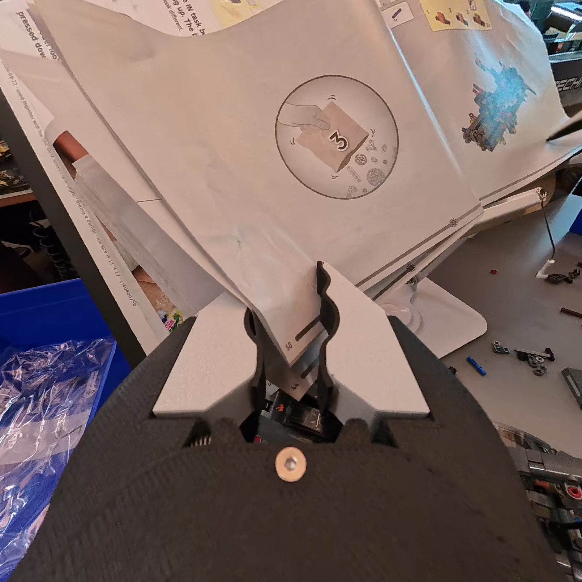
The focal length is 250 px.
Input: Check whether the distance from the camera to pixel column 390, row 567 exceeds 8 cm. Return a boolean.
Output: False
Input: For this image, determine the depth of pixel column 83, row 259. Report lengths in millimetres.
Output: 174 mm
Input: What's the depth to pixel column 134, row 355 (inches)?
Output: 7.0 in
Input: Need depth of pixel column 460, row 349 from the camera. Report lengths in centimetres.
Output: 31.9 cm
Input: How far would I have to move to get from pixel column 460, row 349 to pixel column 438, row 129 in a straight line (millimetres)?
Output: 260 mm
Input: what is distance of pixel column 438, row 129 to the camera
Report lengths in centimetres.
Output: 18.6 cm
